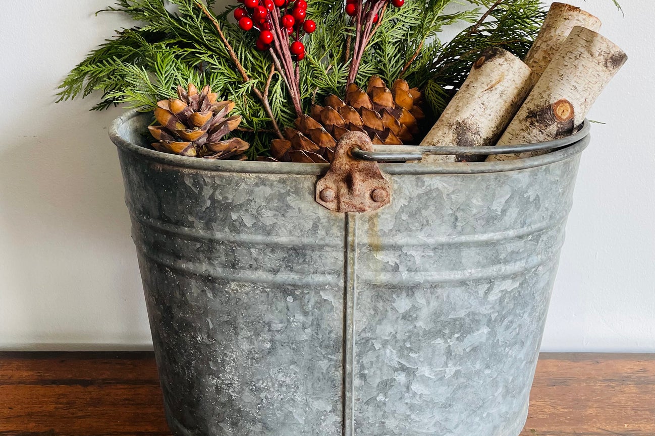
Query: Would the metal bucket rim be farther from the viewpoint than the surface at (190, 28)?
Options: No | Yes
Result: No
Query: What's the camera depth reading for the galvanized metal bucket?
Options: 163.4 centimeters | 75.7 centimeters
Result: 75.7 centimeters
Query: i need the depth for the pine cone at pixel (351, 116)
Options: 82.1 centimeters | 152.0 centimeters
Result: 82.1 centimeters
